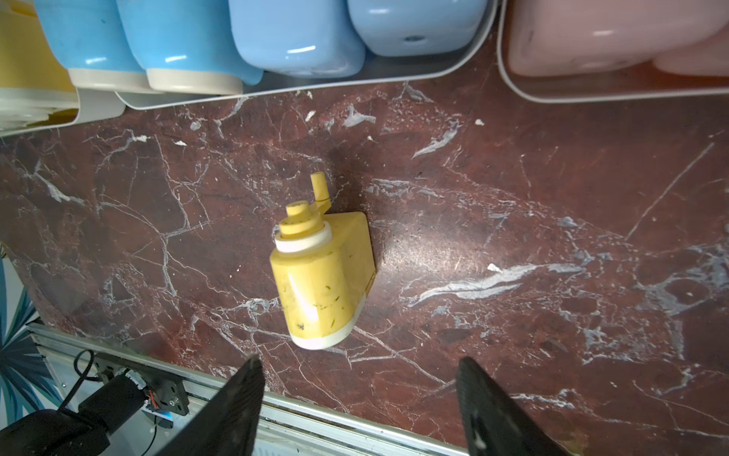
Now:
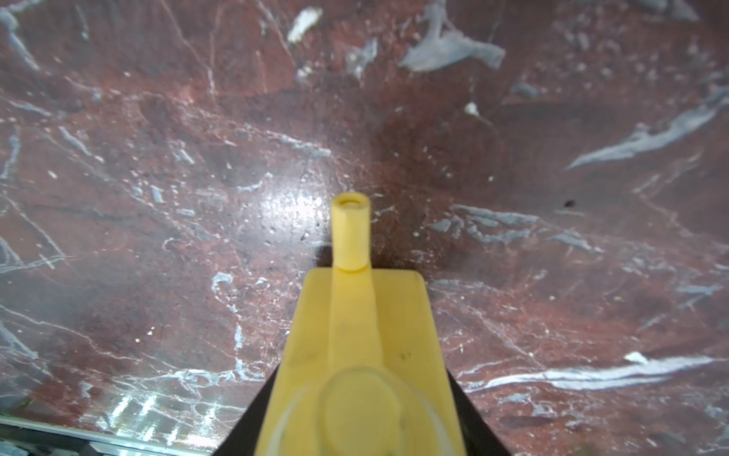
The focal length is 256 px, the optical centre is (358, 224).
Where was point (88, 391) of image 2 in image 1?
[194, 324]
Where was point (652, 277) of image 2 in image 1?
[473, 210]
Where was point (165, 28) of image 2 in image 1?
[266, 121]
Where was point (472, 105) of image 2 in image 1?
[369, 136]
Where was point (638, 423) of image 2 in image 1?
[525, 330]
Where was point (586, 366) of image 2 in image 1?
[469, 277]
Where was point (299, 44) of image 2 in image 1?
[308, 122]
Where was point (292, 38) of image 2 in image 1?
[306, 120]
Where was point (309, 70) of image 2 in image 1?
[312, 130]
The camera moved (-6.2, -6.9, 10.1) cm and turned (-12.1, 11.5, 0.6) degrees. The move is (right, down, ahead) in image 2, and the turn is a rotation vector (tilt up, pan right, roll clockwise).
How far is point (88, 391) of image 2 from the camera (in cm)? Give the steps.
Same point in image 1: (194, 324)
Lens distortion: small, but non-square pixels can throw off triangulation
Estimated depth ≈ 20.7 cm
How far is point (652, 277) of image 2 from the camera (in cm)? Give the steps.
Same point in image 1: (473, 210)
Lens distortion: small
Corrected for the turn = (473, 210) rotated by (12.1, -11.5, -0.6) degrees = (418, 156)
Shift in x = 418 - 652 = -234 px
Pixels from centre = 418 - 358 = 60 px
Depth = (focal length · move right - pixels from centre · move ahead) / shift = (256 · (-6.2) - 60 · 10.1) / (-234) = (-1587.2 - 606) / (-234) = -2193.2 / (-234) = 9.4 cm
